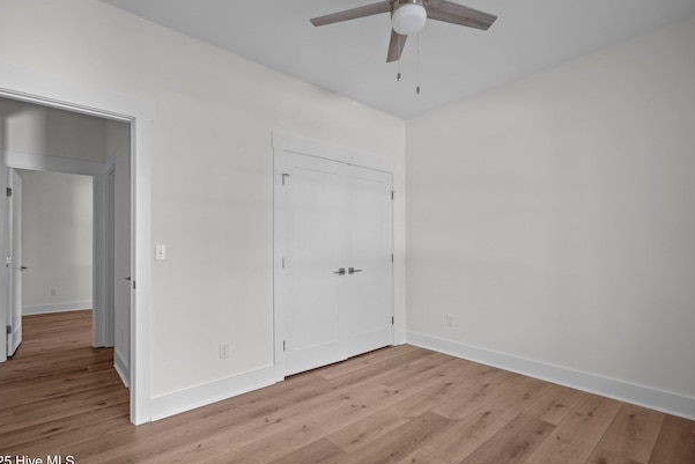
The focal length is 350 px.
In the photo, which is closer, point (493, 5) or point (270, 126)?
point (493, 5)

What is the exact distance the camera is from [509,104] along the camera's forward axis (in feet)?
11.5

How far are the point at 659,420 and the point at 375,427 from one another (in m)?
1.98

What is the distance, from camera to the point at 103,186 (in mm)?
4149

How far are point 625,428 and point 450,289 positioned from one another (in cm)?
183

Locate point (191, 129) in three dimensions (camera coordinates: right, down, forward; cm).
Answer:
(-119, -78, 265)

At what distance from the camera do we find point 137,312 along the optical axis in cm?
236

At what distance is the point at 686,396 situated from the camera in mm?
2515

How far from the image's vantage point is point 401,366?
352cm

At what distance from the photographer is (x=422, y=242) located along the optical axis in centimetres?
419

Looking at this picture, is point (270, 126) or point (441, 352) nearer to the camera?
point (270, 126)

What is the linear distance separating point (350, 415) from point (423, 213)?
2.45m

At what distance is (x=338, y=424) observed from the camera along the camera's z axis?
92.9 inches

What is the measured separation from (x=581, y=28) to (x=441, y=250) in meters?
2.28

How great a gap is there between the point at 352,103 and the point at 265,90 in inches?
42.4

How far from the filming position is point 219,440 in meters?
2.16

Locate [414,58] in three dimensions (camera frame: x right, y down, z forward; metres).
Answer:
(0.56, -1.46, 2.98)

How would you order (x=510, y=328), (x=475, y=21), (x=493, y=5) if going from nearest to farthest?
(x=475, y=21), (x=493, y=5), (x=510, y=328)

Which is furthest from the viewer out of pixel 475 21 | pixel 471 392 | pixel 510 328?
pixel 510 328

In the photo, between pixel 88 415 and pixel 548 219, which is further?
pixel 548 219

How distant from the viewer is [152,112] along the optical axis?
2.46 meters

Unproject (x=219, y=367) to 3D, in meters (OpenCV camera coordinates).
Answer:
(-1.02, 1.07, 2.73)

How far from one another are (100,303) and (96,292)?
14 cm
